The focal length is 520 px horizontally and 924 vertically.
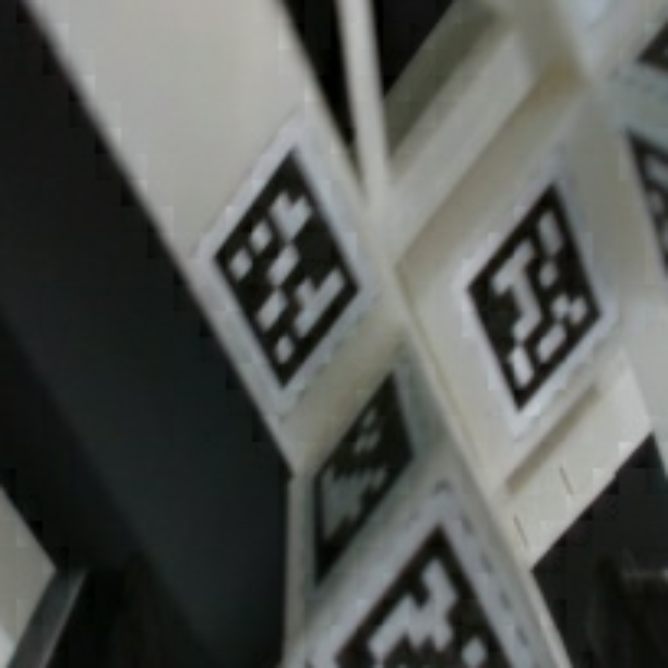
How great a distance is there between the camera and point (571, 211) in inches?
3.83

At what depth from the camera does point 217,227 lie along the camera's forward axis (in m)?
0.09

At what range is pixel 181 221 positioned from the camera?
0.09m

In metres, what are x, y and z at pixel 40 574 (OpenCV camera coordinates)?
(-0.124, 0.057, 0.220)

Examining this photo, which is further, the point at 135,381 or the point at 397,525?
the point at 135,381

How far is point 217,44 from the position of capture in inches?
3.42

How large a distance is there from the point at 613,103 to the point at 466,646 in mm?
59

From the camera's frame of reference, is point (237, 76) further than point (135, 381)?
No

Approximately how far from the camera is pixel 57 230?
19.3 cm

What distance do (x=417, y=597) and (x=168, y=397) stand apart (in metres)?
0.16

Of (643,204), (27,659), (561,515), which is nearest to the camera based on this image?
(27,659)

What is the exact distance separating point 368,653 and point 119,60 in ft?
0.22

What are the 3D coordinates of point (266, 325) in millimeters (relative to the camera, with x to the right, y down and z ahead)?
(-13, -1, 98)

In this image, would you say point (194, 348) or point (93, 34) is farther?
point (194, 348)

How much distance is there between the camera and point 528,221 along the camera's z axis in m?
0.10

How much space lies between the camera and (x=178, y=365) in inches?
8.15

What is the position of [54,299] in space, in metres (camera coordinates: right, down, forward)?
(-0.107, -0.007, 0.198)

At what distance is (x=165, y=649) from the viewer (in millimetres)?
238

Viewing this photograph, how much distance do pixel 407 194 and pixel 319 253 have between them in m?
0.02

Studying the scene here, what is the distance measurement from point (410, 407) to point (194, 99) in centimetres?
4.7

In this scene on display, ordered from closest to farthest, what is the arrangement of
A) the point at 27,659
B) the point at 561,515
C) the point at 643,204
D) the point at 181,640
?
1. the point at 27,659
2. the point at 643,204
3. the point at 561,515
4. the point at 181,640

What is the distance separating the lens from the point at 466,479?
0.07 metres

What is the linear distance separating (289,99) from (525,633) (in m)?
0.06
